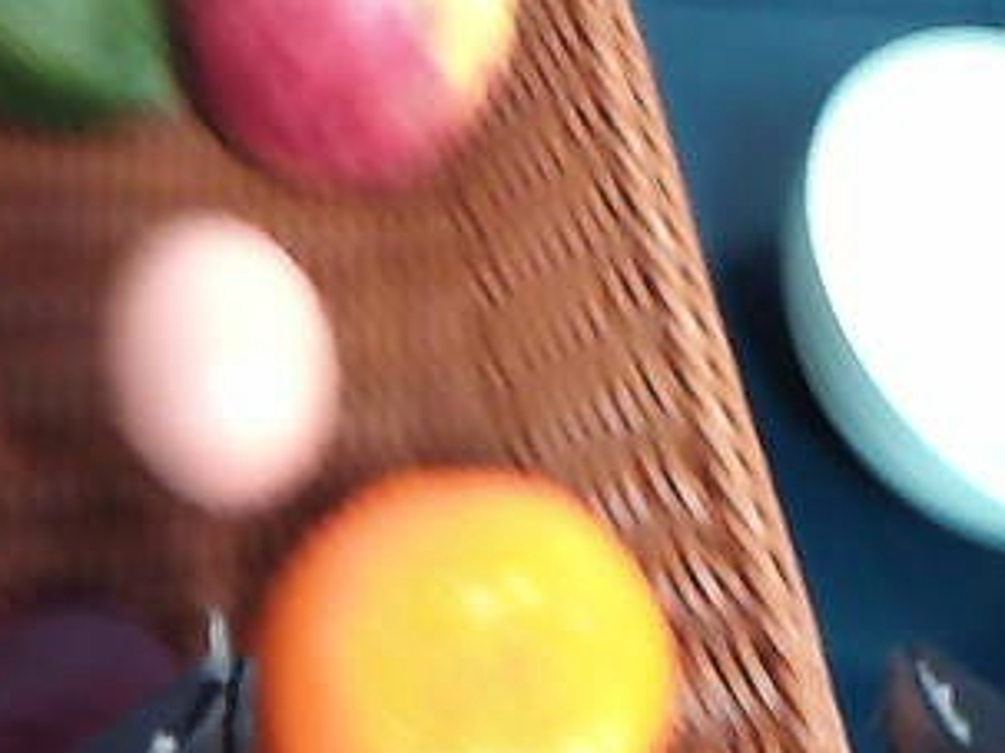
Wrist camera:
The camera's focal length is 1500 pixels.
Question: depth of the egg at pixel (220, 340)
Answer: Maybe 11.7 in.

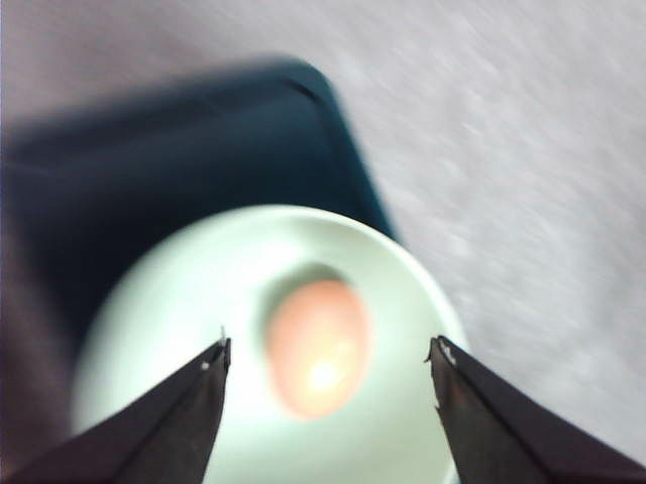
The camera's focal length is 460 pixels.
Question: depth of the egg at pixel (319, 328)
Answer: Maybe 8.3 in.

